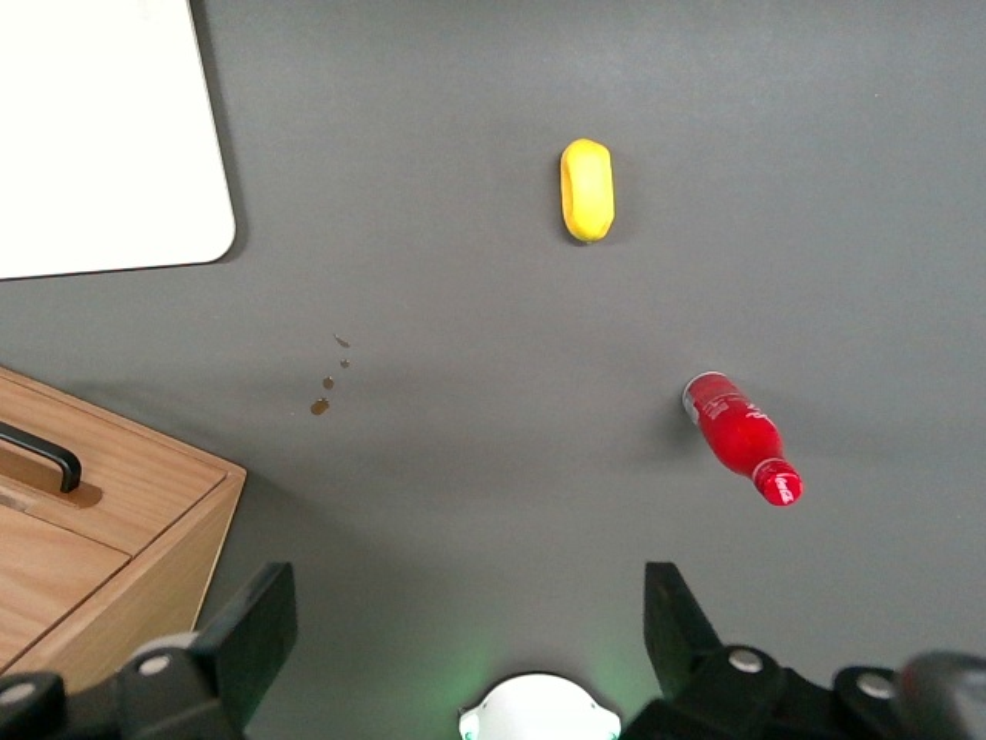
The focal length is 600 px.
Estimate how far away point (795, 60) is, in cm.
48.9
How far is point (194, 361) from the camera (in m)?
0.59
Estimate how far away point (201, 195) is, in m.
0.54
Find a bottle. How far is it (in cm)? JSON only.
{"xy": [741, 435], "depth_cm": 45.1}
